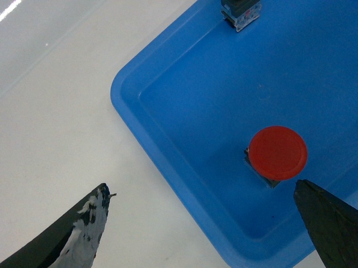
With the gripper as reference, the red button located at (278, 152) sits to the right.
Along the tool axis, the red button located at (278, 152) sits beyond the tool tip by 5.1 cm.
